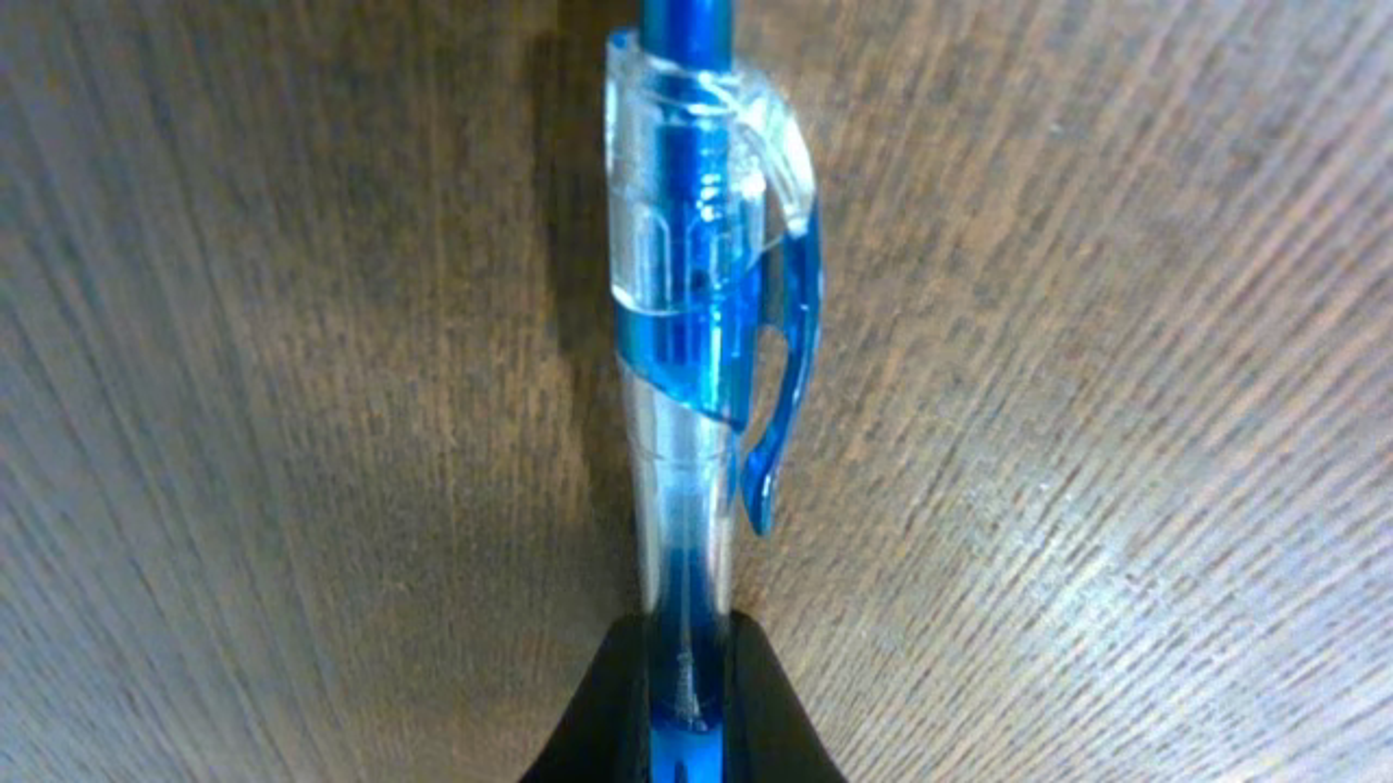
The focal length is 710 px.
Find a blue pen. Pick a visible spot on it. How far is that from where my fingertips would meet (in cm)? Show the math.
Where the fingertips would meet: at (688, 649), depth ≈ 9.5 cm
Blue pen: at (704, 140), depth ≈ 5.2 cm
Ahead = object depth - fingertip depth = 5.2 - 9.5 = -4.3 cm
Right of the fingertips ≈ 0.1 cm
Down from the fingertips ≈ -5.3 cm
Straight-line distance = √(ahead² + right² + down²) = √((-4.3)² + 0.1² + (-5.3)²) = 6.8 cm
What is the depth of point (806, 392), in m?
0.07
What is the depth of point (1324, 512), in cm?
7.5
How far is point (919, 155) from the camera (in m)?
0.05
